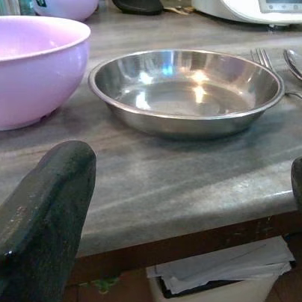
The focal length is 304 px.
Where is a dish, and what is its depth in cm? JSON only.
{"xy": [185, 91], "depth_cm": 28.5}
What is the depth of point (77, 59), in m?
0.211
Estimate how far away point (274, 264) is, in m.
0.689
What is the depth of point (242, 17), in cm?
53.0
